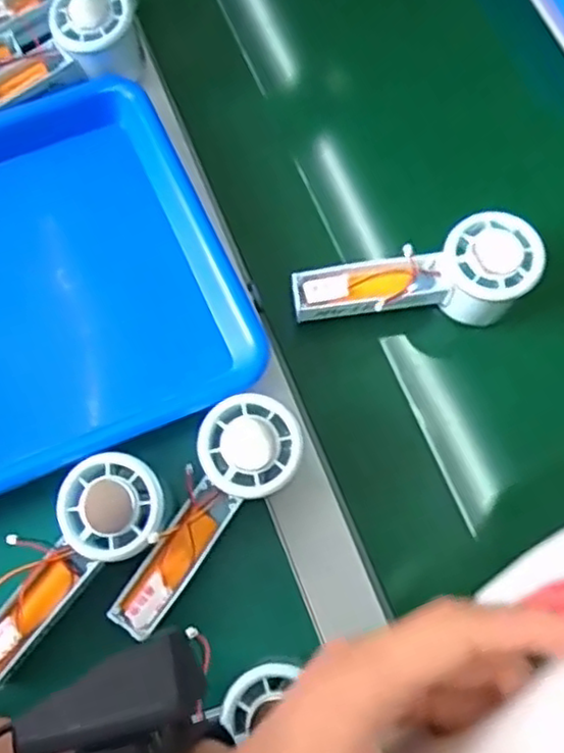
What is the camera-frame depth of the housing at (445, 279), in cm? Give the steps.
Opposite edges: (299, 322), (544, 243)
Physical size across the line of sight ≈ 16.7 cm
Size in the image = √((544 − 299)² + (322 − 243)²) = 257 px
Focal length ≈ 690 px
Distance = focal length × physical size / size in the image = 690 × 16.7 / 257 = 44.8 cm
